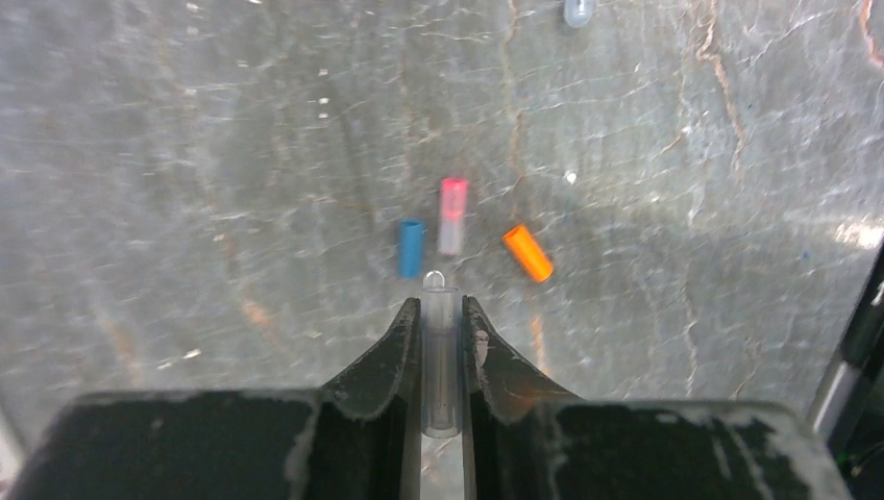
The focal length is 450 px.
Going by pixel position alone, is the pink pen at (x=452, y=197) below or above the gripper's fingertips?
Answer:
above
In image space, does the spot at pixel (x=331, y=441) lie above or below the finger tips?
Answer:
below
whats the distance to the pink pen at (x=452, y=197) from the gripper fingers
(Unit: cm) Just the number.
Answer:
9.5
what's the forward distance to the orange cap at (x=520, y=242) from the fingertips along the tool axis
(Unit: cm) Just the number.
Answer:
7.3
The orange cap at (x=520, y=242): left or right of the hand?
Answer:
right
